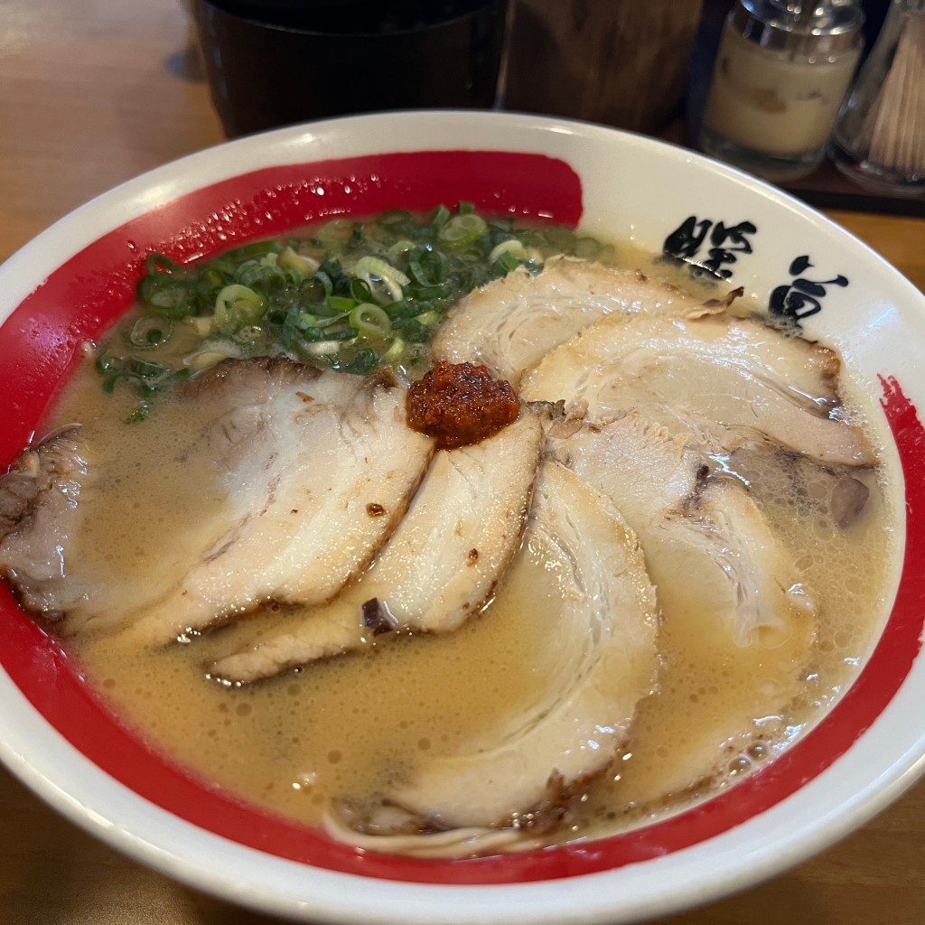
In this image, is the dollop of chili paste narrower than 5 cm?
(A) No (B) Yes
(B) Yes
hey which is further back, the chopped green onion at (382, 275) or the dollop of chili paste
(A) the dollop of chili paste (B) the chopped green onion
(B) the chopped green onion
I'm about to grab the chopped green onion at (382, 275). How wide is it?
0.9 cm
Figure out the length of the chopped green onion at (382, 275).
1.5 cm
